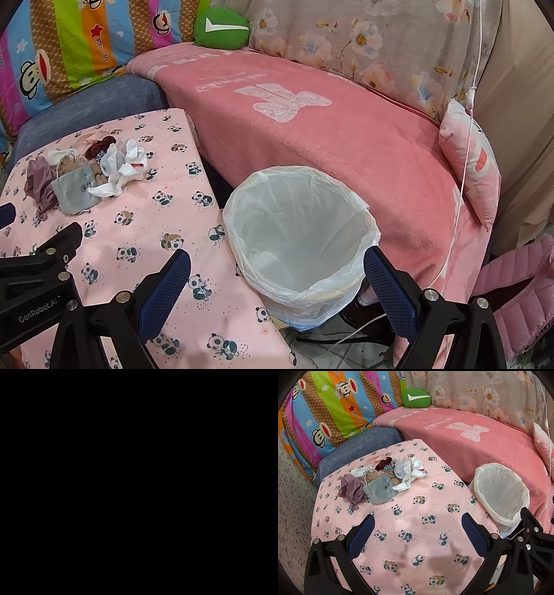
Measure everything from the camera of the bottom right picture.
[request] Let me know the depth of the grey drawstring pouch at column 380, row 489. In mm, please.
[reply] 300 mm
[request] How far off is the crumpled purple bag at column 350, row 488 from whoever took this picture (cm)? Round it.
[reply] 27 cm
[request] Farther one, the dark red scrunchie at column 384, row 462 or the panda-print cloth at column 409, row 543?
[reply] The dark red scrunchie
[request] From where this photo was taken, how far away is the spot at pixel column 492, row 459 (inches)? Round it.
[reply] 14 in
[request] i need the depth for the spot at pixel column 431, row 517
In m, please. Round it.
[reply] 0.27 m
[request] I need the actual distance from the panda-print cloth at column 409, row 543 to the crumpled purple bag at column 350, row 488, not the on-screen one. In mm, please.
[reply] 223 mm
